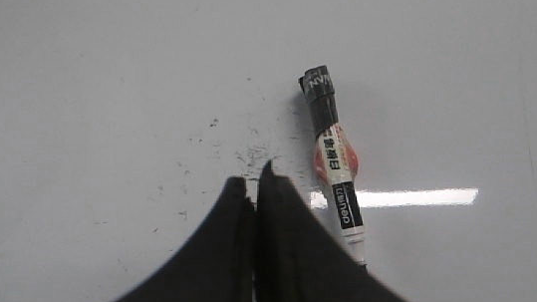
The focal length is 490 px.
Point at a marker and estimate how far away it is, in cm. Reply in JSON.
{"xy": [336, 164], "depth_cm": 31.4}
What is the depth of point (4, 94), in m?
0.360
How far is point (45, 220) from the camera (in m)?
0.336
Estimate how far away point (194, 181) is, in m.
0.340
